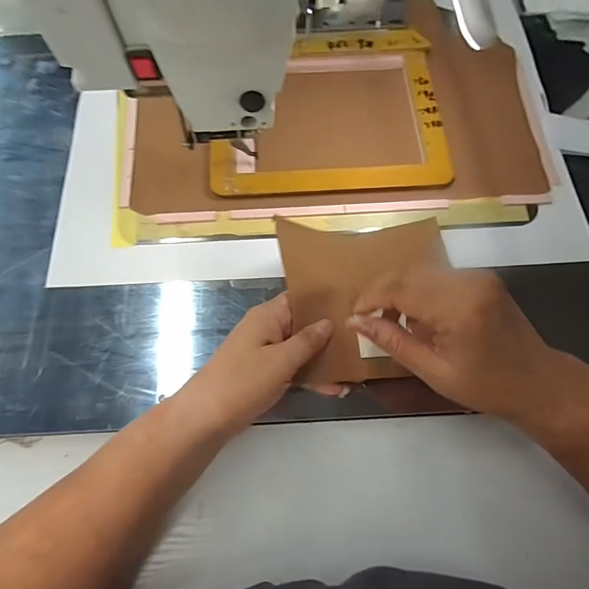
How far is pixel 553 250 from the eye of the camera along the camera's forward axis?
1.164 feet

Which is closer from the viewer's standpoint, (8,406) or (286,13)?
(286,13)

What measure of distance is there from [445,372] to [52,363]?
310 mm

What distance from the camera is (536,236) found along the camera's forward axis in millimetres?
361

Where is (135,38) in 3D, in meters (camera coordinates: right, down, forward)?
(-0.096, -0.156, 0.238)

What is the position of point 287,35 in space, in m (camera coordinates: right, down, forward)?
(-0.004, -0.157, 0.237)

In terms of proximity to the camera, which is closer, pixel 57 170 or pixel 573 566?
pixel 573 566

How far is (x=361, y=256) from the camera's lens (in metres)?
0.34

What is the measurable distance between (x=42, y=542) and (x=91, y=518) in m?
0.03

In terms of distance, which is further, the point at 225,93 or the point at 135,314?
the point at 135,314

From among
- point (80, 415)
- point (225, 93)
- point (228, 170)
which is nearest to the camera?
point (225, 93)

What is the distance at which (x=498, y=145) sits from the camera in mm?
405

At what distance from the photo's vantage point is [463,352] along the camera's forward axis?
225mm

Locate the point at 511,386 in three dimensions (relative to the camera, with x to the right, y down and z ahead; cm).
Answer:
(12.4, 5.2, 22.3)

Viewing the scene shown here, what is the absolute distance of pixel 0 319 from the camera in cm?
33.9

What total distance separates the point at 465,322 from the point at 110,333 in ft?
0.91

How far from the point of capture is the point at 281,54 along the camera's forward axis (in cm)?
24.8

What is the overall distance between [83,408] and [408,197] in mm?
345

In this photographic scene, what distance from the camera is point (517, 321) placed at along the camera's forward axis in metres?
0.23

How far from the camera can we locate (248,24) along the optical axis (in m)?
0.23

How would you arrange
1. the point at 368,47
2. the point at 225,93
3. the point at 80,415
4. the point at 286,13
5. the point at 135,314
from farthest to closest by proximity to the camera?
the point at 368,47 > the point at 135,314 > the point at 80,415 > the point at 225,93 > the point at 286,13

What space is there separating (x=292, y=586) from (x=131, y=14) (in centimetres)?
34.9
